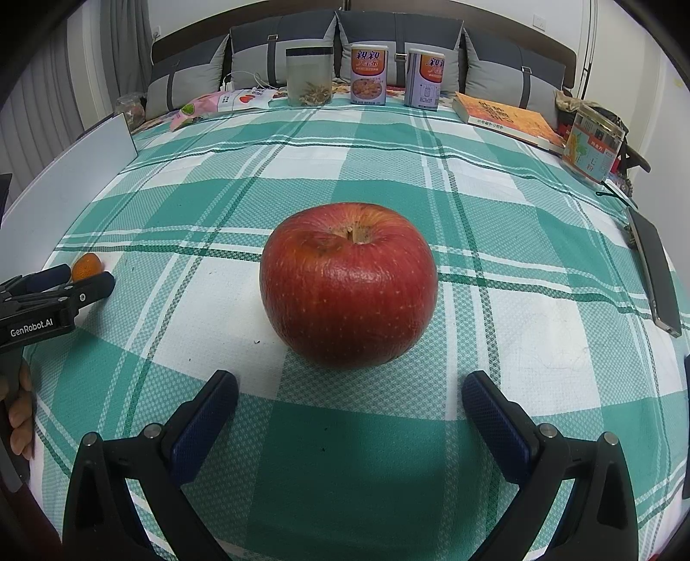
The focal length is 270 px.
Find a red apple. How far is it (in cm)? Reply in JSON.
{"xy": [348, 281], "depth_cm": 7.5}
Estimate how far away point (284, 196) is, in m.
0.19
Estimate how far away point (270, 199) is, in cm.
19.1
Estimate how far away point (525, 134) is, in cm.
31.9
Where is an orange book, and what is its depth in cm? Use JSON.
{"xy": [525, 125], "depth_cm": 33.2}
